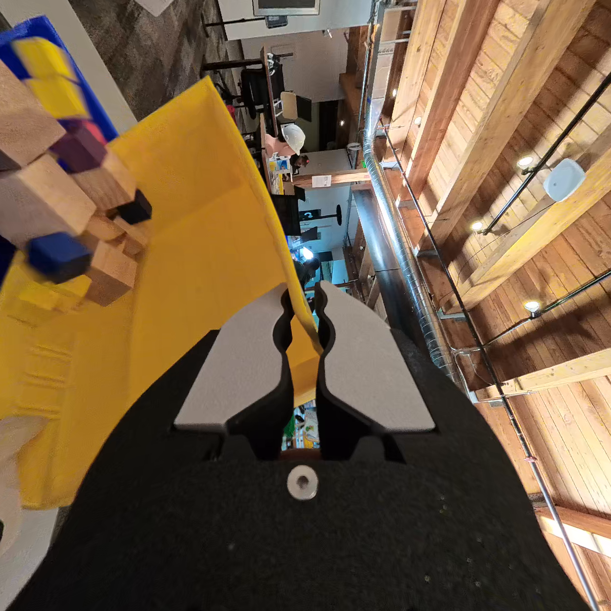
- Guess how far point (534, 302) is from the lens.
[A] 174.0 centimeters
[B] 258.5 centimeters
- [B]
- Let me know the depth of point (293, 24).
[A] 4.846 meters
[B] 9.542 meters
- [A]
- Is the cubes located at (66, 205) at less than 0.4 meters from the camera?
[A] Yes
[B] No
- [A]
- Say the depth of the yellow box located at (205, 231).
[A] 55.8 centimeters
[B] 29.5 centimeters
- [B]
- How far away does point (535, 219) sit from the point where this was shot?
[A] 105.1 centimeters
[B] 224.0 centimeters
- [B]
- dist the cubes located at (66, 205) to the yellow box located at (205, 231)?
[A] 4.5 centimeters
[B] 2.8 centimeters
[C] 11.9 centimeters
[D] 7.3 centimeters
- [C]
